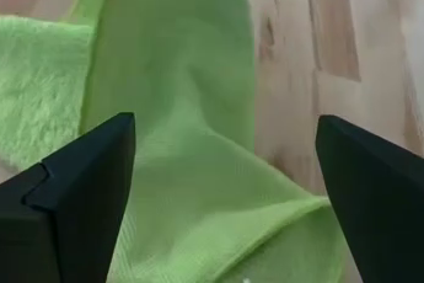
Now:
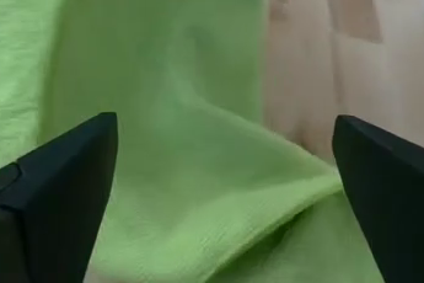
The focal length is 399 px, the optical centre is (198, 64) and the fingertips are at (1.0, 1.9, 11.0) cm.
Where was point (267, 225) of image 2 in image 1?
[250, 244]
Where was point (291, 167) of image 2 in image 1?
[269, 188]
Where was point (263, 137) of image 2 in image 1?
[246, 161]
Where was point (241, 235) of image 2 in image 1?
[229, 253]
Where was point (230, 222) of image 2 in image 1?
[220, 240]
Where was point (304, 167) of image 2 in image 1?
[282, 190]
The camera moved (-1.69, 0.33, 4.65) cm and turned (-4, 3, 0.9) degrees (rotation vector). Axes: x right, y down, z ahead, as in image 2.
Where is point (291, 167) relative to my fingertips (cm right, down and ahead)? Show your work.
Same point in image 1: (269, 188)
Lens distortion: small
Without the rotation = (269, 188) rotated by (4, -3, -0.9) degrees = (248, 156)
Parallax in x = 248 - 291 = -43 px
Pixels from centre = 248 - 198 = 50 px
Depth = (focal length * move right - pixels from centre * move ahead) / parallax = (399 * (-1.69) - 50 * 4.65) / (-43) = (-674.31 - 232.5) / (-43) = -906.81 / (-43) = 21.1 cm
Right of the camera = (x - centre x) * depth / focal length = (291 - 198) * 21.1 / 399 = 4.9 cm
Down from the camera = (y - centre y) * depth / focal length = (167 - 64) * 21.1 / 399 = 5.4 cm
Offset = (right, down, depth) - fingertips = (4.9, 5.4, 21.1) - (1.0, 1.9, 11.0) = (3.9, 3.5, 10.1) cm
Between the fingers? no
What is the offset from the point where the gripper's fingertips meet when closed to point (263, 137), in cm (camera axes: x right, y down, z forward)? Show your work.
Same point in image 1: (246, 161)
Lens distortion: small
Without the rotation = (246, 161) rotated by (4, -3, -0.9) degrees = (226, 131)
Parallax in x = 226 - 263 = -37 px
Pixels from centre = 226 - 198 = 28 px
Depth = (focal length * move right - pixels from centre * move ahead) / parallax = (399 * (-1.69) - 28 * 4.65) / (-37) = (-674.31 - 130.2) / (-37) = -804.51 / (-37) = 21.7 cm
Right of the camera = (x - centre x) * depth / focal length = (263 - 198) * 21.7 / 399 = 3.5 cm
Down from the camera = (y - centre y) * depth / focal length = (137 - 64) * 21.7 / 399 = 4.0 cm
Offset = (right, down, depth) - fingertips = (3.5, 4.0, 21.7) - (1.0, 1.9, 11.0) = (2.5, 2.1, 10.7) cm
Between the fingers? no
